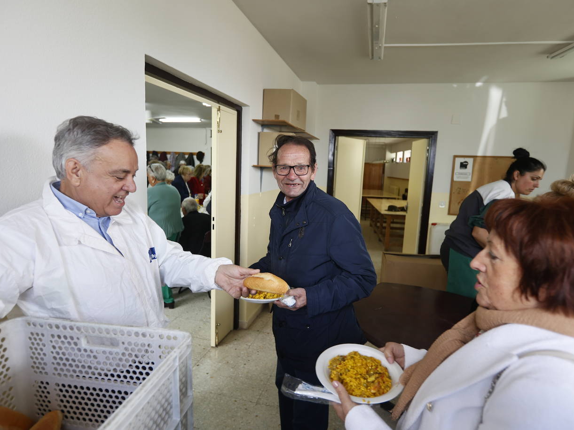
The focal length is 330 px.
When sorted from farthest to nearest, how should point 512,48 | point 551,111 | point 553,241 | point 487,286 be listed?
point 551,111
point 512,48
point 487,286
point 553,241

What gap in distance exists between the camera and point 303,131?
4.13 m

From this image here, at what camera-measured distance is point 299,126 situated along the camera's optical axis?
386 cm

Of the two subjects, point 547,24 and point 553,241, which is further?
point 547,24

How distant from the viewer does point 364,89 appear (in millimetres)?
4948

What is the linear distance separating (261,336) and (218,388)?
2.83ft

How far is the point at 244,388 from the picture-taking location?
2.49 metres

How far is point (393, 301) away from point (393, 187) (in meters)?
8.84

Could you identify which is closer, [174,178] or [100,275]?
[100,275]

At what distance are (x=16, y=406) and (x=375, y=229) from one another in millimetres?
8659

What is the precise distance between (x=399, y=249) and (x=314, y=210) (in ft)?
18.9

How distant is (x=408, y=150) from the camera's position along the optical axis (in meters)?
8.85

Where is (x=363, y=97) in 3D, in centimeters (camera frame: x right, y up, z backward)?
(117, 180, -496)

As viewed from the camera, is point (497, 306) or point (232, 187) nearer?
point (497, 306)

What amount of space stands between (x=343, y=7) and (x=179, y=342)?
9.16ft

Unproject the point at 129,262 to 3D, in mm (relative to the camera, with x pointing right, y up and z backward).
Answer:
(-557, -167, -1160)

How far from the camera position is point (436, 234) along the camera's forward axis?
16.0 feet

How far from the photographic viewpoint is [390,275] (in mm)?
3721

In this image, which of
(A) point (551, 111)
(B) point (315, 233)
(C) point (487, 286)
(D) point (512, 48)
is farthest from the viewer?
(A) point (551, 111)

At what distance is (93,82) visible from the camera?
1391 mm

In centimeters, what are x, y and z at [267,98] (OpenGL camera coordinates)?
(-20, 125, -348)

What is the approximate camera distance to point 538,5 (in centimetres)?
247

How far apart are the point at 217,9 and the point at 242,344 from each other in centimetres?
285
